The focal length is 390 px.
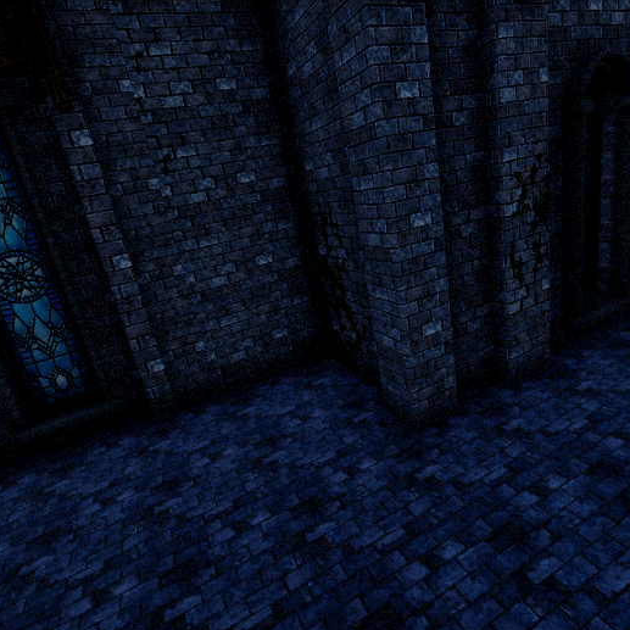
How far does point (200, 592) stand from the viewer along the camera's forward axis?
393 cm

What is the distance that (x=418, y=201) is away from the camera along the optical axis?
15.8 ft

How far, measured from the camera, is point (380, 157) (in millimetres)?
4523

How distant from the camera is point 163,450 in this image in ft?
20.6

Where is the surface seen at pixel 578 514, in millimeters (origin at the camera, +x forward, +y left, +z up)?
(4026, -2629, -1991)

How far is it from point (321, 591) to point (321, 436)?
231cm

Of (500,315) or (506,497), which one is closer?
(506,497)

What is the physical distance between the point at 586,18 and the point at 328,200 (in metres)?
4.64

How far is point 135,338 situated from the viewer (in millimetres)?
6796

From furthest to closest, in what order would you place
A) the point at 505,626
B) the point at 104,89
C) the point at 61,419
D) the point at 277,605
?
the point at 61,419
the point at 104,89
the point at 277,605
the point at 505,626

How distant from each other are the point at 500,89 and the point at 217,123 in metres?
4.43

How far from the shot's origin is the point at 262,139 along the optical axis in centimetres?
702

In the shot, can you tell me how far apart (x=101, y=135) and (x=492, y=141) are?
5.84 metres

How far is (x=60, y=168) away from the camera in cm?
599

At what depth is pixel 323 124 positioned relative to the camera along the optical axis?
19.7 feet

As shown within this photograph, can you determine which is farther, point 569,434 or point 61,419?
point 61,419

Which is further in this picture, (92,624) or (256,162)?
(256,162)

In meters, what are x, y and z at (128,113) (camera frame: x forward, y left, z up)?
(6.05, 2.97, 3.21)

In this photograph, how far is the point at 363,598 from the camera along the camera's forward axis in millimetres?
3612

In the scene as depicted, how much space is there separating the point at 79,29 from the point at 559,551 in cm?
877

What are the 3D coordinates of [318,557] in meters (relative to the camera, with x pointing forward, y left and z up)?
(4.07, -0.03, -2.46)

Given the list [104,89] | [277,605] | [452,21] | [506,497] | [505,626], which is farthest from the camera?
[104,89]

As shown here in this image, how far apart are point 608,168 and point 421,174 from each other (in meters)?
4.34
